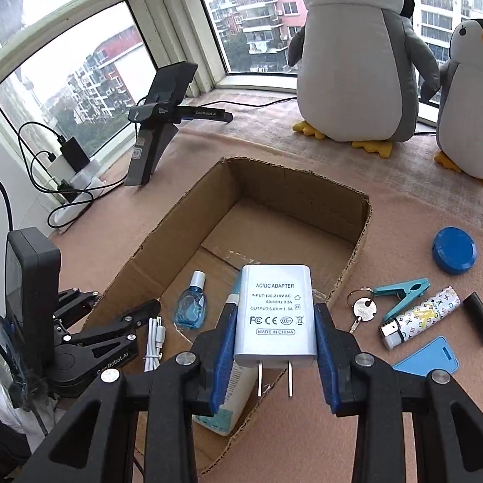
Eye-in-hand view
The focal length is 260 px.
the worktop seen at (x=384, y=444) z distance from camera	4.4 cm.
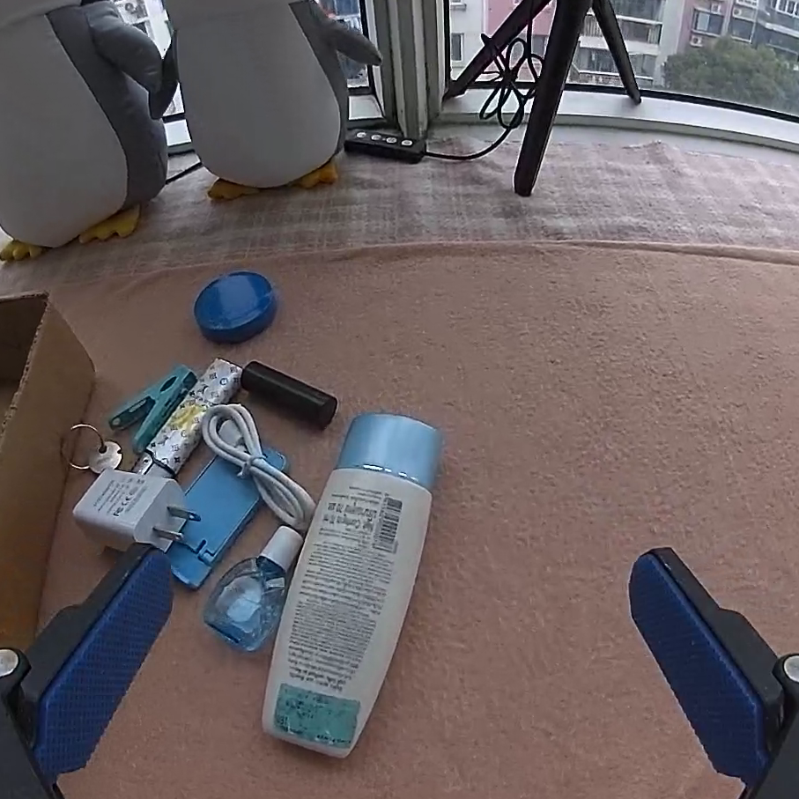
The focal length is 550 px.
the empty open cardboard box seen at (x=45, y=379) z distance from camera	23.9 cm.
